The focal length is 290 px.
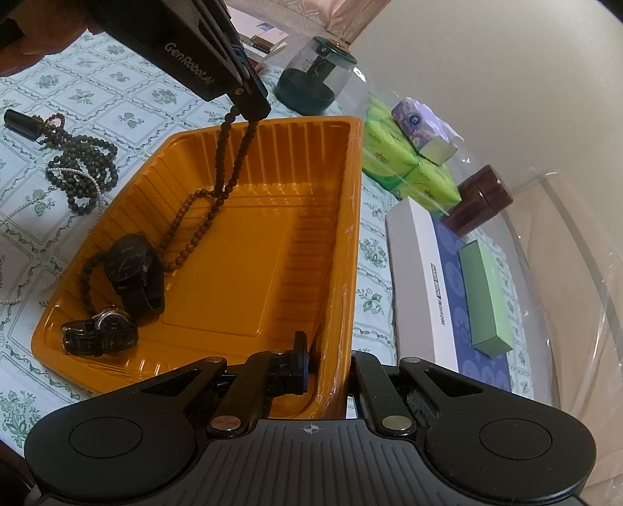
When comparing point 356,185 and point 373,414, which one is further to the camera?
point 356,185

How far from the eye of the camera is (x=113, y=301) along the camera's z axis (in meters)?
0.19

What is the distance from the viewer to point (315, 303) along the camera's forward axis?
0.623ft

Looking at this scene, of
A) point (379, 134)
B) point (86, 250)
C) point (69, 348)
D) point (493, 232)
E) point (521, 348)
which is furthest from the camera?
point (493, 232)

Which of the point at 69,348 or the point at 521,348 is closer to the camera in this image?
the point at 69,348

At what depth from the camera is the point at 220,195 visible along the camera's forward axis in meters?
0.28

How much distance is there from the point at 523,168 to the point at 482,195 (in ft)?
3.65

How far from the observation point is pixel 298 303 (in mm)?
194

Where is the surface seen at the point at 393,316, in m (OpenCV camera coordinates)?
(0.107, 0.061, 0.366)

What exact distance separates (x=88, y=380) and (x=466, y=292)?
47.4 centimetres

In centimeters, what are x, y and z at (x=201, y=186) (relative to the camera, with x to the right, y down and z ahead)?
(-12.0, -9.1, 29.2)

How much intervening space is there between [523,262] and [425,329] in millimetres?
1147

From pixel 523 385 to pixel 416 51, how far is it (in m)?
1.32

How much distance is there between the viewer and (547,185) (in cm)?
115.1

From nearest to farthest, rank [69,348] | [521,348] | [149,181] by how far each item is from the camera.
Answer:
[69,348], [149,181], [521,348]

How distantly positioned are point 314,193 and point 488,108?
4.460 feet

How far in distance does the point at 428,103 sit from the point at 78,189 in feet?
4.57

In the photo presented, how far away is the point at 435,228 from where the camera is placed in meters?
0.46

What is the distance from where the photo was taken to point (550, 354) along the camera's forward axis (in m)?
0.80

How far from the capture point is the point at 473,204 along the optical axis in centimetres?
56.6

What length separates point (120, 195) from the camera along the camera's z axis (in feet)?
0.68

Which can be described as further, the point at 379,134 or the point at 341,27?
the point at 341,27

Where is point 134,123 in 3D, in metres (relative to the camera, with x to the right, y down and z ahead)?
(-0.227, -0.187, 0.287)
